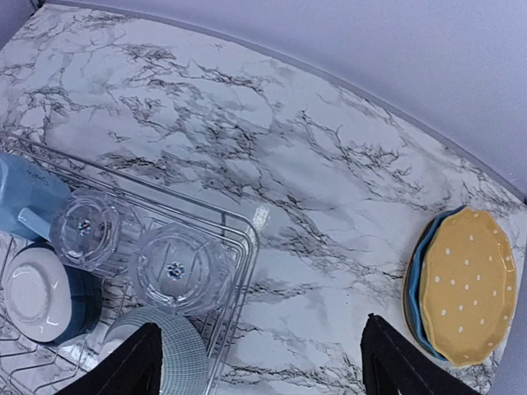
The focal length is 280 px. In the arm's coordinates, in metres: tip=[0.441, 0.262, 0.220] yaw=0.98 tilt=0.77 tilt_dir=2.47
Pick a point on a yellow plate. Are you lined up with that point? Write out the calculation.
Yellow plate: pixel (467, 288)
Going straight down, the gripper lands at: (243, 302)
Offset right in the image ≈ 0.266 m
Offset up in the image ≈ -0.007 m, ignoring height (the point only appears above the landing spot because of the viewpoint)
Image right, in the arm's axes = (cos(yaw), sin(yaw)) = (cos(0.98), sin(0.98)) = (0.557, 0.830)
Image up, in the arm's axes = (-sin(yaw), cos(yaw)) = (-0.830, 0.557)
Move = offset right · image right + offset up · image up = 0.266 · (0.557, 0.830) + (-0.007) · (-0.830, 0.557) = (0.154, 0.217) m
New position = tip + move = (0.441, 0.262) + (0.154, 0.217) = (0.595, 0.479) m
Length of the move = √(0.154² + 0.217²) = 0.266 m
Lined up (within 0.02 m)? 0.266 ≥ 0.02, so no
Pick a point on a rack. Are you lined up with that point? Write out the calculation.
Rack: pixel (68, 360)
Going straight down, the gripper lands at: (243, 302)
Offset right in the image ≈ -0.214 m
Offset up in the image ≈ -0.090 m
Image right, in the arm's axes = (cos(yaw), sin(yaw)) = (cos(0.98), sin(0.98)) = (0.557, 0.830)
Image up, in the arm's axes = (-sin(yaw), cos(yaw)) = (-0.830, 0.557)
Move = offset right · image right + offset up · image up = -0.214 · (0.557, 0.830) + (-0.090) · (-0.830, 0.557) = (-0.044, -0.228) m
New position = tip + move = (0.441, 0.262) + (-0.044, -0.228) = (0.397, 0.034) m
Length of the move = √((-0.044)² + (-0.228)²) = 0.232 m
Lined up (within 0.02 m)? 0.232 ≥ 0.02, so no
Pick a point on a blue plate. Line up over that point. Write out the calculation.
Blue plate: pixel (414, 276)
Going straight down, the gripper lands at: (243, 302)
Offset right in the image ≈ 0.183 m
Offset up in the image ≈ 0.018 m
Image right, in the arm's axes = (cos(yaw), sin(yaw)) = (cos(0.98), sin(0.98)) = (0.557, 0.830)
Image up, in the arm's axes = (-sin(yaw), cos(yaw)) = (-0.830, 0.557)
Move = offset right · image right + offset up · image up = 0.183 · (0.557, 0.830) + 0.018 · (-0.830, 0.557) = (0.087, 0.162) m
New position = tip + move = (0.441, 0.262) + (0.087, 0.162) = (0.528, 0.424) m
Length of the move = √(0.087² + 0.162²) = 0.184 m
Lined up before the move (within 0.02 m)? 0.184 ≥ 0.02, so no
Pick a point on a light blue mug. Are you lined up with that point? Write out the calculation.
Light blue mug: pixel (28, 188)
Going straight down, the gripper lands at: (243, 302)
Offset right in the image ≈ -0.199 m
Offset up in the image ≈ 0.089 m
Image right, in the arm's axes = (cos(yaw), sin(yaw)) = (cos(0.98), sin(0.98)) = (0.557, 0.830)
Image up, in the arm's axes = (-sin(yaw), cos(yaw)) = (-0.830, 0.557)
Move = offset right · image right + offset up · image up = -0.199 · (0.557, 0.830) + 0.089 · (-0.830, 0.557) = (-0.185, -0.116) m
New position = tip + move = (0.441, 0.262) + (-0.185, -0.116) = (0.256, 0.146) m
Length of the move = √((-0.185)² + (-0.116)²) = 0.218 m
Lined up (within 0.02 m)? 0.218 ≥ 0.02, so no
